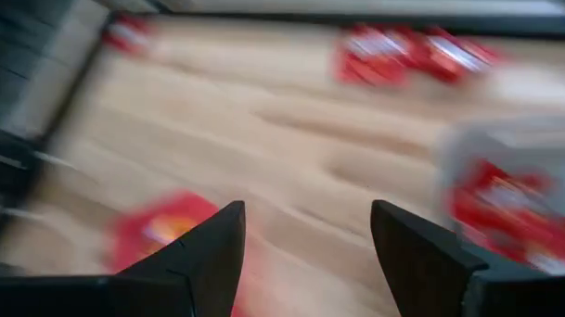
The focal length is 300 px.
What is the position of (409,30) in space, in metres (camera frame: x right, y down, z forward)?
(0.141, -0.142, 0.331)

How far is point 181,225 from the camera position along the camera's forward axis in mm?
353

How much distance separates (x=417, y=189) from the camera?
0.285 m

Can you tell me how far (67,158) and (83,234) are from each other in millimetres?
157

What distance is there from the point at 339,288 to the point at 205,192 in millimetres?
199

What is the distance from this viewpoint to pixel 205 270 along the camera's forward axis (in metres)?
0.066

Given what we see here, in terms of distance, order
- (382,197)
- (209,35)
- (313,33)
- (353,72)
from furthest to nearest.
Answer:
1. (209,35)
2. (313,33)
3. (353,72)
4. (382,197)

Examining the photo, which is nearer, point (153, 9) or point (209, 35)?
point (209, 35)

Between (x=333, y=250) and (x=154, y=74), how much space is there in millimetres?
405

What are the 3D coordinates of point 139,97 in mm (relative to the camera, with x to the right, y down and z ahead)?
(-236, -101, 497)

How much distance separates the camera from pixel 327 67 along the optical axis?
369 mm

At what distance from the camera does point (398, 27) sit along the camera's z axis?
335mm

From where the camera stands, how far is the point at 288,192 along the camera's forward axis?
1.109ft

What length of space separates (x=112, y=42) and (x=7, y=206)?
35.1 centimetres

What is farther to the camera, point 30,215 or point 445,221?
point 30,215

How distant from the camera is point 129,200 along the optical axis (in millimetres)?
433

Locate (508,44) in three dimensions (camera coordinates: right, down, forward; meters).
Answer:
(0.223, -0.113, 0.292)

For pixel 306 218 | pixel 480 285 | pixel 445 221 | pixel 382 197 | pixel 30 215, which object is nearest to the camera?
pixel 480 285

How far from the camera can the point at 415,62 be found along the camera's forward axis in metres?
0.319

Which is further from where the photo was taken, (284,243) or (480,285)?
(284,243)

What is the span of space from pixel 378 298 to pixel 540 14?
30.3 cm

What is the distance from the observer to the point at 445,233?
0.253ft

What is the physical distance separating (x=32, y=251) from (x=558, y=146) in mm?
684
